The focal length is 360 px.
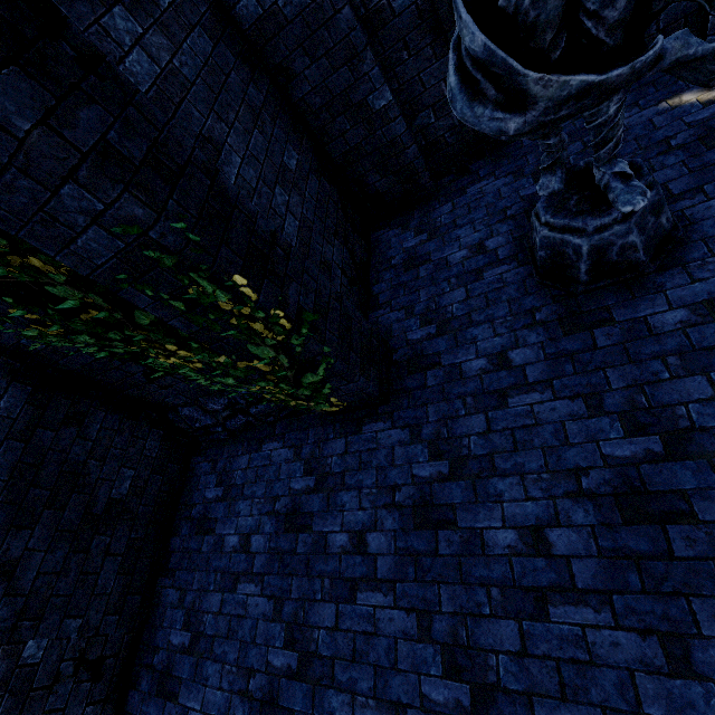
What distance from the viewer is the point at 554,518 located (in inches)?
101

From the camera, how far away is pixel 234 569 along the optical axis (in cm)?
391

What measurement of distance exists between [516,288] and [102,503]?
17.1ft

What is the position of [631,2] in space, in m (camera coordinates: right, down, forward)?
(1.42, -1.84, 1.86)

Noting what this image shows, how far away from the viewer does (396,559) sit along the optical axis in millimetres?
3029

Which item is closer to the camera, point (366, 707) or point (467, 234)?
point (366, 707)

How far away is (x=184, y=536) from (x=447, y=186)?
581 centimetres

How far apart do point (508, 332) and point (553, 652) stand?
2417mm

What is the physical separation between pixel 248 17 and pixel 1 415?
465 centimetres

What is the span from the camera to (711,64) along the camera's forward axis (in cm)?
211

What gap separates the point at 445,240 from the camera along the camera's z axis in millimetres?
4473

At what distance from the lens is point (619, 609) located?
2.18 metres

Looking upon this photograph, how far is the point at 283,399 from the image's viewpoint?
3604mm

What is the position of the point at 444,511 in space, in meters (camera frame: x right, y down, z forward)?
(0.73, 1.29, 3.00)

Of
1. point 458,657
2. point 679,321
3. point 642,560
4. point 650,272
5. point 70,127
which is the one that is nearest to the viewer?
point 70,127

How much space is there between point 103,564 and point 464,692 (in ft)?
12.9

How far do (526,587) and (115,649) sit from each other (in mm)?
4422

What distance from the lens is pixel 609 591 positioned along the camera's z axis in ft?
7.34

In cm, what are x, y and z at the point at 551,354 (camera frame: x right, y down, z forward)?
(169, -2, 311)

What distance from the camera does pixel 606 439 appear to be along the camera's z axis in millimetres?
2613

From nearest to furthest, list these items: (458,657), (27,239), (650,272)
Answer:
(27,239) → (458,657) → (650,272)

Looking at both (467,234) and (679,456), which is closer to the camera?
(679,456)
